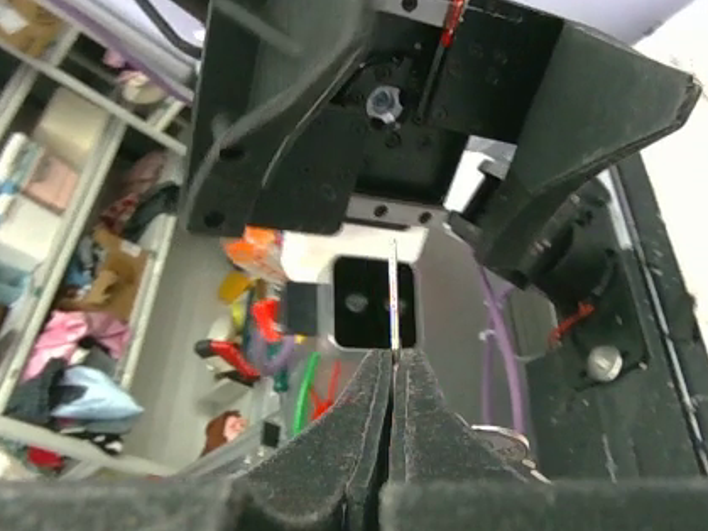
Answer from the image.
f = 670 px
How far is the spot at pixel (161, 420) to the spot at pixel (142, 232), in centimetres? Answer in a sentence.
Going straight from the spot at pixel (161, 420) to the spot at pixel (142, 232) covers 71.0 cm.
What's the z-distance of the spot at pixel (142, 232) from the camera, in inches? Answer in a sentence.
The estimated depth of the spot at pixel (142, 232) from the camera is 101.5 in.
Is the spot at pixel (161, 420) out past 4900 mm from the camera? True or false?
false
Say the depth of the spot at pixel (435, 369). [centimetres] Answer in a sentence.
The spot at pixel (435, 369) has a depth from the camera of 66.3 cm.
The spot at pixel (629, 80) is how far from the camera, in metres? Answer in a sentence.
The distance between the lens and the spot at pixel (629, 80) is 0.196 m.
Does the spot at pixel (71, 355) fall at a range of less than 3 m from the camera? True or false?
true
